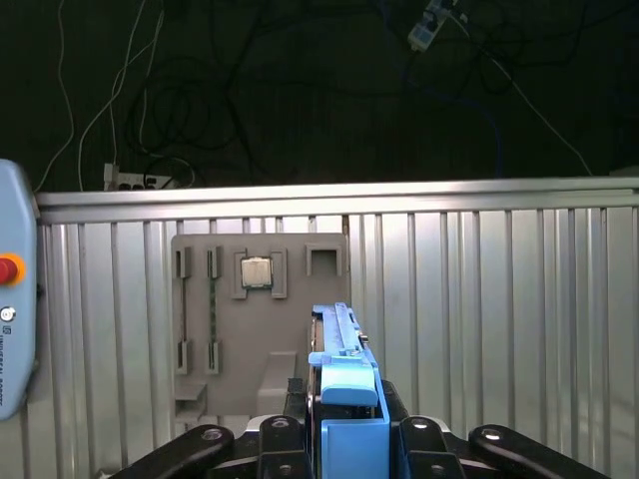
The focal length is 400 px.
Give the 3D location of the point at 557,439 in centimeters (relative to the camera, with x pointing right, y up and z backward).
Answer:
(29.8, -24.4, -48.8)

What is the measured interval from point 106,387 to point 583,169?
1.503 m

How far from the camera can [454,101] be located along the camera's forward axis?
1316mm

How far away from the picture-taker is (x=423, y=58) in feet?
4.295

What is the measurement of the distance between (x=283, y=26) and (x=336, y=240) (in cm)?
110.9

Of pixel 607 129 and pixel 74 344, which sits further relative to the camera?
pixel 607 129

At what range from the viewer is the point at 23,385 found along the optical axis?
17.50 inches

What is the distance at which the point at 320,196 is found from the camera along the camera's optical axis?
1.567ft

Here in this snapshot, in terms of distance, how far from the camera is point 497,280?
0.484 metres

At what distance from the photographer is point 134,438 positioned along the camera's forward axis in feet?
1.575

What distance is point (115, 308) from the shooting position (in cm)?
47.8

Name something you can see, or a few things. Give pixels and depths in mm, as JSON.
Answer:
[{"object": "ribbed metal table", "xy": [499, 319], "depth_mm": 484}, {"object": "grey tray", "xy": [261, 330], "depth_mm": 471}, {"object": "disk", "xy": [338, 344], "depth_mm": 169}]

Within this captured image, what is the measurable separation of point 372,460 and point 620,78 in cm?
168.9

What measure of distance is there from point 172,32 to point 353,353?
146.6 centimetres

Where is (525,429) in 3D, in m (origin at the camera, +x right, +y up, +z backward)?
(0.257, -0.231, -0.487)

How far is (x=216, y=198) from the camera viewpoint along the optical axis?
474 mm

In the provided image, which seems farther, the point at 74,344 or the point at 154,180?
the point at 154,180
